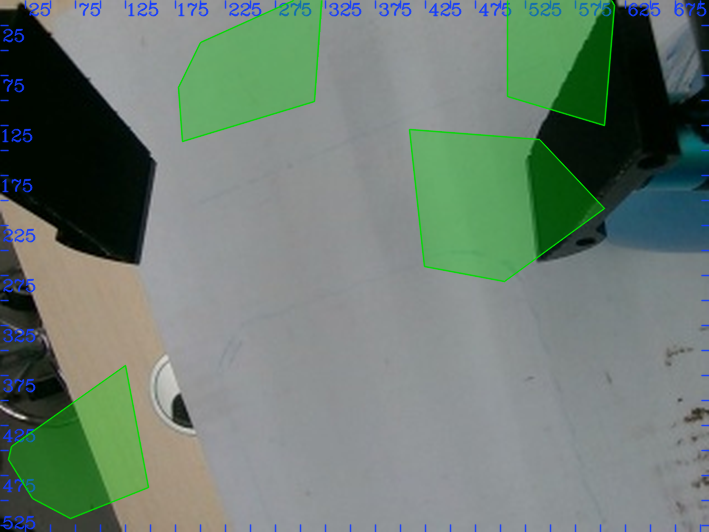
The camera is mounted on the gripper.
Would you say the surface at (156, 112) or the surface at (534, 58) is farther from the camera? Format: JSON {"result": "surface at (156, 112)"}
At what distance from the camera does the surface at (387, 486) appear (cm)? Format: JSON {"result_cm": 26.5}
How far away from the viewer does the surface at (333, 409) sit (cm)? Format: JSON {"result_cm": 26.8}
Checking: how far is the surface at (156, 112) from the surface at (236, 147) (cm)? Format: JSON {"result_cm": 5.1}
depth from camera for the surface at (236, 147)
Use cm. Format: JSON {"result_cm": 26.8}
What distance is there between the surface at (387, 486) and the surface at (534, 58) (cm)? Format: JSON {"result_cm": 23.8}
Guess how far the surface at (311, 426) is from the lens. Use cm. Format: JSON {"result_cm": 27.2}
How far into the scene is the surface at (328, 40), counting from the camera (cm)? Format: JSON {"result_cm": 25.2}
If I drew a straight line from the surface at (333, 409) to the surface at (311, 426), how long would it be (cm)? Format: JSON {"result_cm": 1.7}
